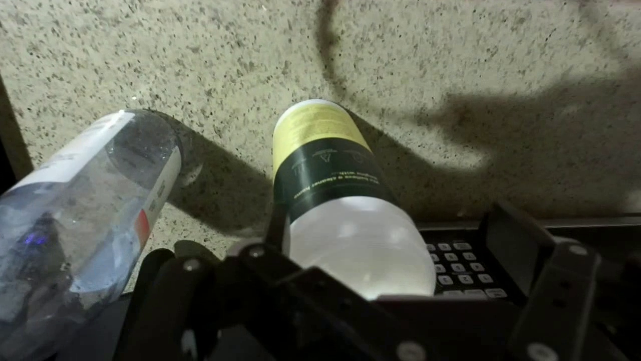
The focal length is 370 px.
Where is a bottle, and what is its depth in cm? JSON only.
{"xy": [81, 208], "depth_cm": 19.5}
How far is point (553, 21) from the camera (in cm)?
35.0
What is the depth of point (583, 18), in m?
0.352
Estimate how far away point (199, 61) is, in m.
0.323
